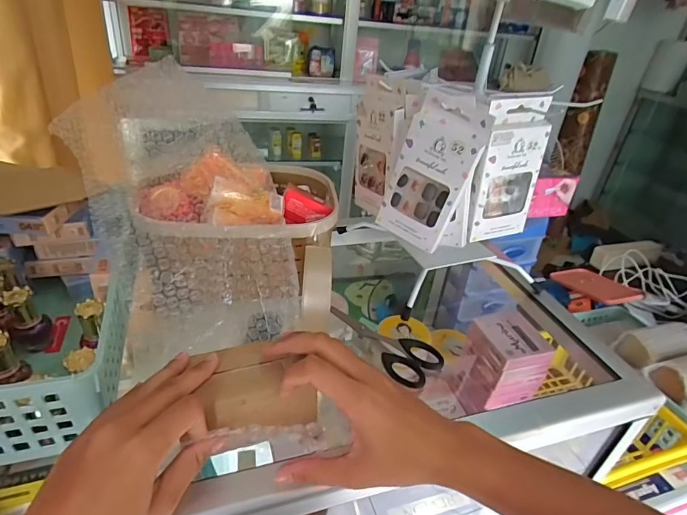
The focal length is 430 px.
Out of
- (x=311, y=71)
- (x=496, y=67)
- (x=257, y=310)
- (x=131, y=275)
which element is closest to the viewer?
(x=131, y=275)

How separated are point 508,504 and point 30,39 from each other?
1100 millimetres

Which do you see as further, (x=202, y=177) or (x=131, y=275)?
(x=202, y=177)

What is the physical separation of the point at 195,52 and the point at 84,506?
6.124 ft

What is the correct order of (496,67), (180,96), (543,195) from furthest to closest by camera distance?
(496,67) → (180,96) → (543,195)

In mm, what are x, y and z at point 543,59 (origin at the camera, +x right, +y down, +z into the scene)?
(945, -935, 2029)

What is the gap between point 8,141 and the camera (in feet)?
2.900

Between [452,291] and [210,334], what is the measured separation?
1.563ft

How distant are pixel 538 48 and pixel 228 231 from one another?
2.136 m

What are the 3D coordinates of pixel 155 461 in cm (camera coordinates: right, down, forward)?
(-10.5, 11.4, 24.0)

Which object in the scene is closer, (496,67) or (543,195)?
(543,195)

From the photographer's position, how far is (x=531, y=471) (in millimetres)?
297

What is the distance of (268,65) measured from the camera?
1839 mm

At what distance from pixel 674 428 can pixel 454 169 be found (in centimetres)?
54.1

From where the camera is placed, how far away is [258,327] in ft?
1.315

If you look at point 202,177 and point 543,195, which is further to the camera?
point 543,195

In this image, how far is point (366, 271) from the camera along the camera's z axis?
83.97 inches

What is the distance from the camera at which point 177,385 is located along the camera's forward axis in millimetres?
285

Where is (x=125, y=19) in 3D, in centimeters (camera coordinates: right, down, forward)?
(-86.8, -94.9, 170.8)

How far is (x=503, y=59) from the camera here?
7.146ft

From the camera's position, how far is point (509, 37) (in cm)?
208.3

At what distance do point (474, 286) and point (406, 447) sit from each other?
1.579 feet

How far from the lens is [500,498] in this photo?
0.285 m
